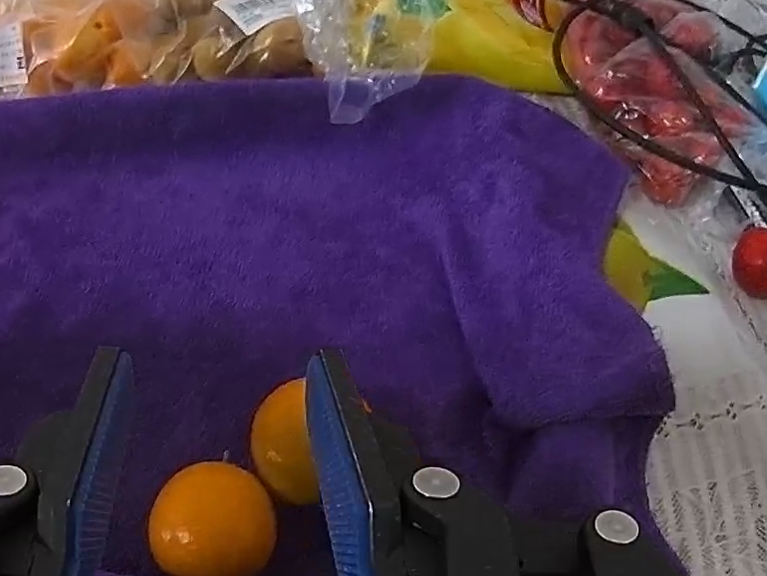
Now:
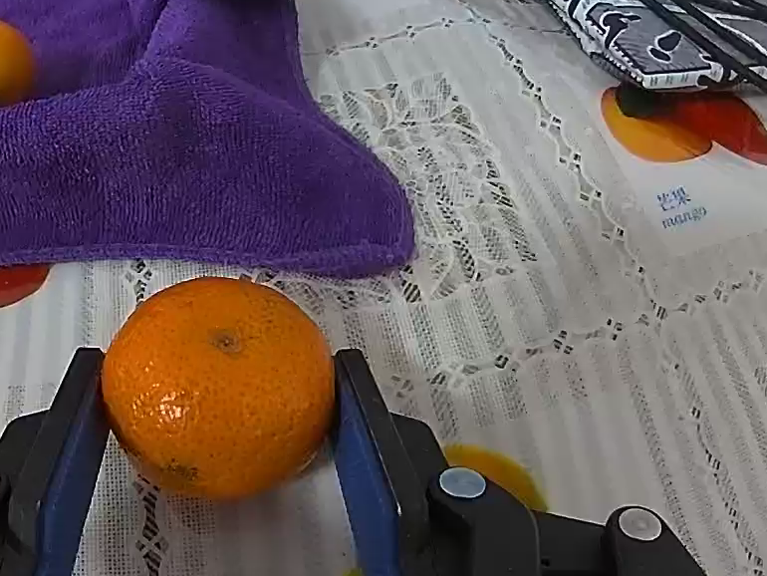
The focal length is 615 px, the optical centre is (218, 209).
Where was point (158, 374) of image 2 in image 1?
out of view
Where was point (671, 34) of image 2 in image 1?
out of view
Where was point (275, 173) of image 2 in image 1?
out of view
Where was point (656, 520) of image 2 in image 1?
on the gripper
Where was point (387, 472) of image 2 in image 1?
on the gripper
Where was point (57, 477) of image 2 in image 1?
on the gripper
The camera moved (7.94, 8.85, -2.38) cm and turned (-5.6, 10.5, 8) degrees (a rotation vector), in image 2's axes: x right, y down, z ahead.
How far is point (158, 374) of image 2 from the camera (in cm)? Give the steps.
Match in image 1: out of view, so can't triangulate
Estimated depth ≈ 9.9 cm
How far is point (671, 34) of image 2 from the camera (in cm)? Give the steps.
Match in image 1: out of view, so can't triangulate
Estimated depth ≈ 15.7 cm
